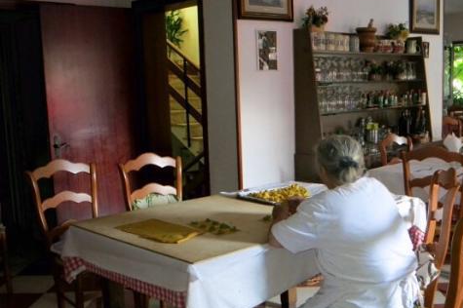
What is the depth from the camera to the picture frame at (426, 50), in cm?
600.0
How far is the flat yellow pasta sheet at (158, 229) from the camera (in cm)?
216.2
